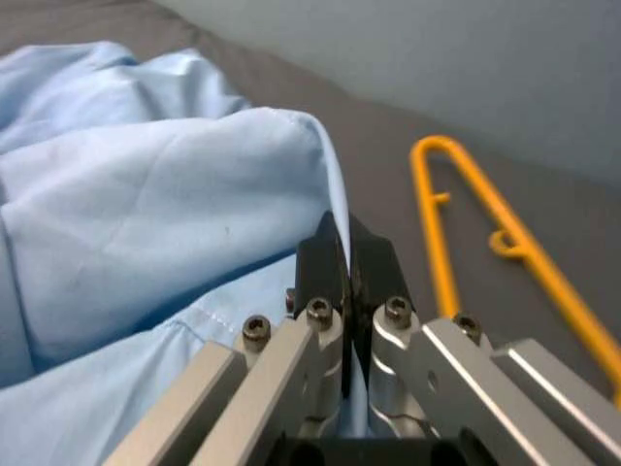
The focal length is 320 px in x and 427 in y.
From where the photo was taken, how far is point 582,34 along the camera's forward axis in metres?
0.30

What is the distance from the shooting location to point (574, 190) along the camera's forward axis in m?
0.29

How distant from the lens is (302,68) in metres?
0.53

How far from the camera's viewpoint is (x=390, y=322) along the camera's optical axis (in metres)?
0.09

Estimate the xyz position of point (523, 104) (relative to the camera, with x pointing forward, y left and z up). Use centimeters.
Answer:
(35.3, -24.5, 11.0)

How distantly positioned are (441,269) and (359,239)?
13.7cm

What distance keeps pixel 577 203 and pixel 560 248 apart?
6.3cm

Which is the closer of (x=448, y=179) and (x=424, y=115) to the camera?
(x=448, y=179)

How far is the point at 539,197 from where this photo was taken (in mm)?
287

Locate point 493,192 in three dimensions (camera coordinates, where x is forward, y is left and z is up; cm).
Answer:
(27.2, -16.2, 2.7)

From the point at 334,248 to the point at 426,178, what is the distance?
0.21m

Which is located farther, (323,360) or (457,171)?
(457,171)

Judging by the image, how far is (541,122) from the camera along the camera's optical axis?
347 millimetres

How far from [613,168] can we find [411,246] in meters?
0.24

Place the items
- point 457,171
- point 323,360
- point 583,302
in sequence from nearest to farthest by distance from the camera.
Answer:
point 323,360 → point 583,302 → point 457,171

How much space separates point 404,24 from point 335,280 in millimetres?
390

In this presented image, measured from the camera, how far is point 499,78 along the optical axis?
35.9 centimetres

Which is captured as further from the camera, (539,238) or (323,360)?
(539,238)

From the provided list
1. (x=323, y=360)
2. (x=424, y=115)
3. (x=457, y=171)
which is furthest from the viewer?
(x=424, y=115)

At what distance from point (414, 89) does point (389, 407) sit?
0.41 metres

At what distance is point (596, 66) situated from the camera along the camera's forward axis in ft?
0.98

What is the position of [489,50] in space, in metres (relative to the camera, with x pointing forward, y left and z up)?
(0.355, -0.208, 0.156)

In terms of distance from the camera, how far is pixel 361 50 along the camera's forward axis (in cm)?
46.4
